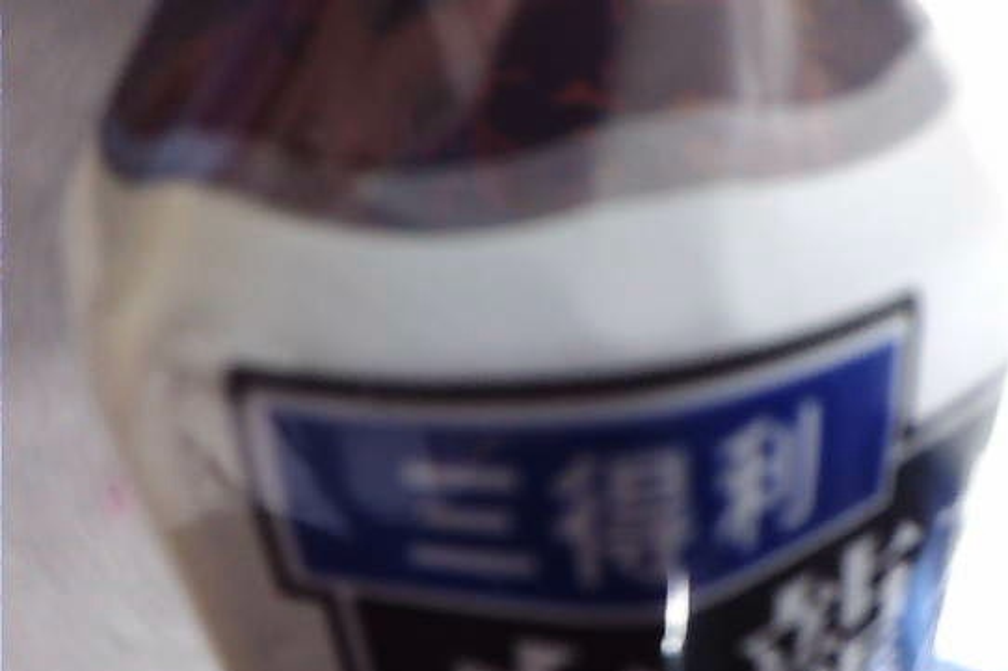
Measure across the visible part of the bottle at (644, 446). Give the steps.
Actual size ≈ 23.8 cm
Edges: (121, 446), (981, 446)
Apparent size = 981 - 121 = 860 px
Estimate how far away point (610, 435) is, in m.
0.062
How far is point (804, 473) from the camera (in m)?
0.141
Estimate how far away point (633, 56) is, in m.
0.150
